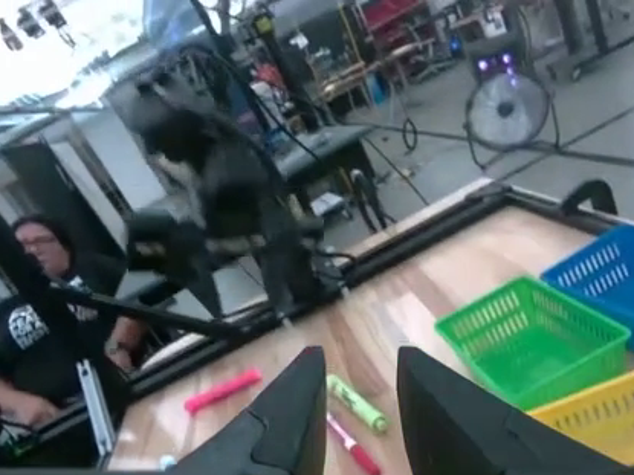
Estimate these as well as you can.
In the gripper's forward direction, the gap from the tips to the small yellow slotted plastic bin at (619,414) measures 203 mm.
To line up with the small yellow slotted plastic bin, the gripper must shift right.
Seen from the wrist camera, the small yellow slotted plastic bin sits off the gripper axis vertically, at 162 mm down.
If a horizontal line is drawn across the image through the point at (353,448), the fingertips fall above it.
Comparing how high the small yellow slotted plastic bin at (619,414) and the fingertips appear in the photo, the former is lower.
